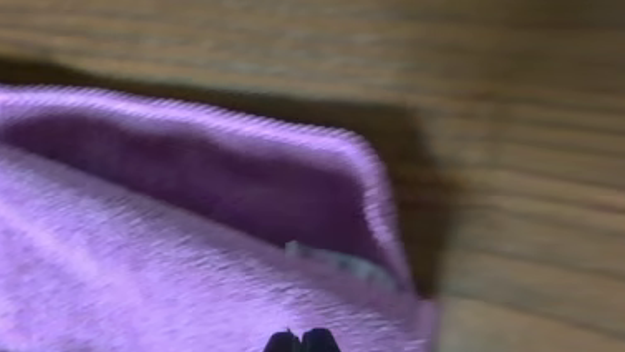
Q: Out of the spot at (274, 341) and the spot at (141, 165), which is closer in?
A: The spot at (274, 341)
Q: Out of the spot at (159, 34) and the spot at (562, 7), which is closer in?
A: The spot at (562, 7)
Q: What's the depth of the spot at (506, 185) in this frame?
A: About 5.9 inches
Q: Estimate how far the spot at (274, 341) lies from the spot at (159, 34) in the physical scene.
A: About 4.2 inches
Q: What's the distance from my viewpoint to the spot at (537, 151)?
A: About 5.8 inches
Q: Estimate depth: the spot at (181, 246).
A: About 6.0 inches
